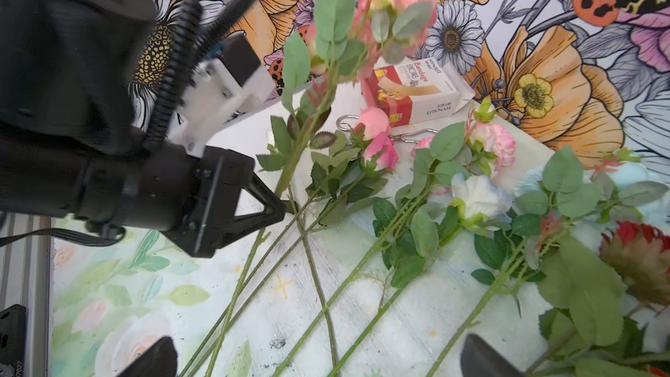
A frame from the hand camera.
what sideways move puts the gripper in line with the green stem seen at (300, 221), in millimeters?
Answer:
26 mm to the left, roughly.
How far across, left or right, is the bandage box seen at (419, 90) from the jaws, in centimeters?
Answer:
That's 16 cm to the right.
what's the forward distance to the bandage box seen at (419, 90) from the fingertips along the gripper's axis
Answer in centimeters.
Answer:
Close to 42 cm.
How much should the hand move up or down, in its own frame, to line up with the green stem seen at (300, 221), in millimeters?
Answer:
It's 134 mm down.
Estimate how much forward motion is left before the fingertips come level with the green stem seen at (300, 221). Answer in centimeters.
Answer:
Estimated 27 cm.
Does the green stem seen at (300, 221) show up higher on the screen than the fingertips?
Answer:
Yes.
